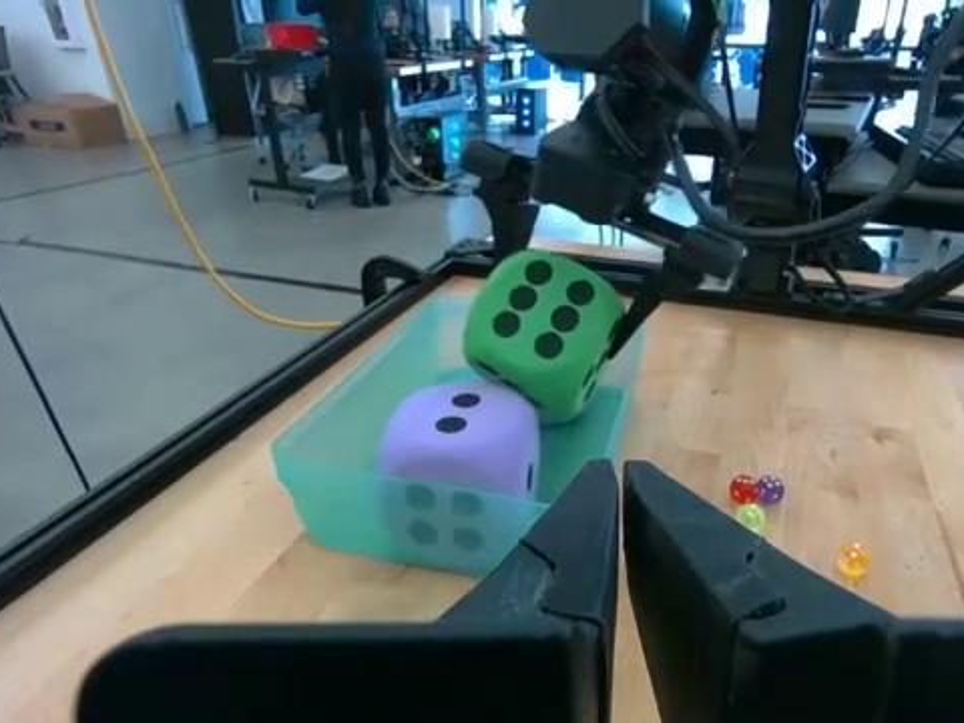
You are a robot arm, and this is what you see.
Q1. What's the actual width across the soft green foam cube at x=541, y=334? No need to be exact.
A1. about 0.09 m

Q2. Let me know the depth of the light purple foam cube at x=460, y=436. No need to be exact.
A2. about 0.36 m

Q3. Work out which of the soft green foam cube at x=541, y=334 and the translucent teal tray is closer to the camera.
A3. the translucent teal tray

